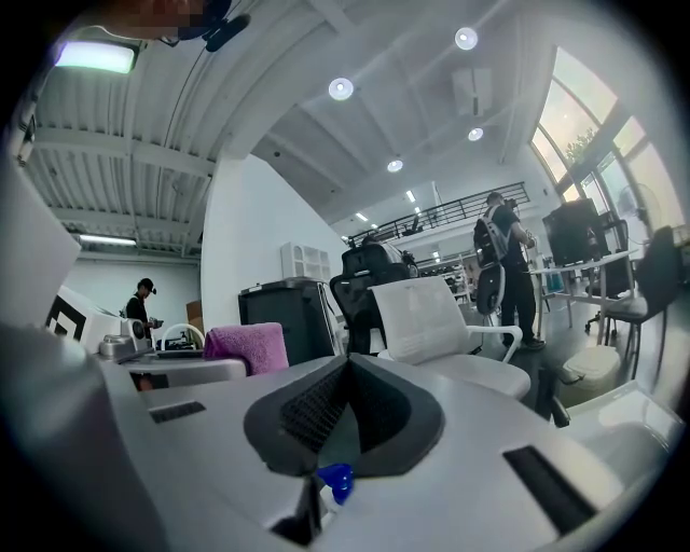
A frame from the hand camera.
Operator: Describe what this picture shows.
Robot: A fisheye view of a bright, high-ceilinged workspace with office chairs, tables, a purple cloth and two people standing, seen over a pale surface with a dark gripper-like part in front.
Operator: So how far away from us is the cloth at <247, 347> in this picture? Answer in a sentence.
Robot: In camera coordinates, the cloth at <247, 347> has a depth of 0.12 m.
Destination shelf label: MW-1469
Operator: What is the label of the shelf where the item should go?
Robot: The item should go to the shelf labelled MW-1469.
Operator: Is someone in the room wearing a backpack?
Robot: Yes, the person standing on the right side is wearing a backpack.
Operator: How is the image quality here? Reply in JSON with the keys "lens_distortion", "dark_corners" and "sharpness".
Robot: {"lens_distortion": "strong fisheye", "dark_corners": true, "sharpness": "somewhat soft"}
